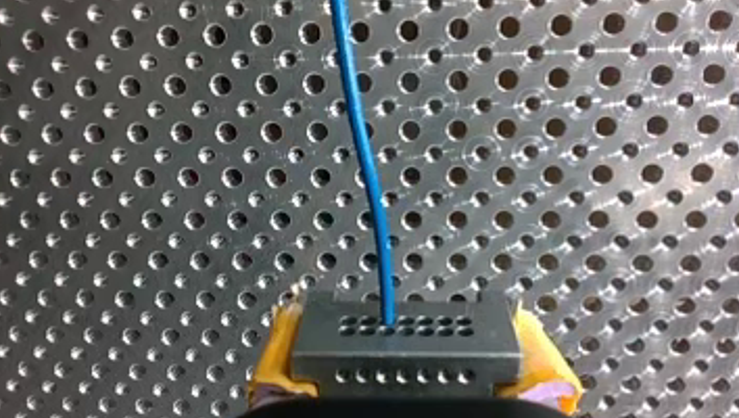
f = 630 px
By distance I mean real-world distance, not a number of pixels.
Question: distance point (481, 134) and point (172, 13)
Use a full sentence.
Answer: Between point (481, 134) and point (172, 13), the distance is 137 mm.

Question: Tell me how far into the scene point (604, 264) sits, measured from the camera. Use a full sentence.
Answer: The distance between the lens and point (604, 264) is 274 mm.

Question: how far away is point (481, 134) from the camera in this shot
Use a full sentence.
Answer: From where the picture was taken, point (481, 134) is about 265 mm away.

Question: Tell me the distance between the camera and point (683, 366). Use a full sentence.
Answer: Point (683, 366) is at a depth of 281 mm.

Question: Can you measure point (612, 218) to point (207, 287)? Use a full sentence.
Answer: The segment joining point (612, 218) and point (207, 287) has a length of 188 mm.

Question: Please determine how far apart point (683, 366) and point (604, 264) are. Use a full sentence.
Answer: The real-world distance between point (683, 366) and point (604, 264) is approximately 63 mm.

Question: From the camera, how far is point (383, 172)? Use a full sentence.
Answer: Point (383, 172) has a depth from the camera of 275 mm.

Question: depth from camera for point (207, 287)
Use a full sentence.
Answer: In camera coordinates, point (207, 287) has a depth of 301 mm.

